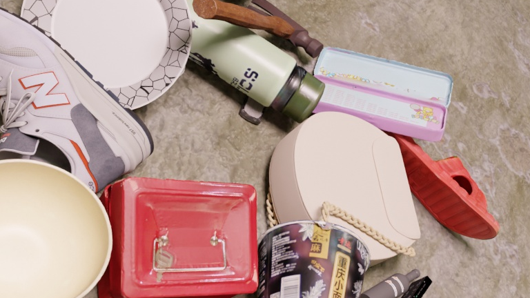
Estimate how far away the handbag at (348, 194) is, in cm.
85.0
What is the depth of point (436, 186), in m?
0.94
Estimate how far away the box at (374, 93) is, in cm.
95.3
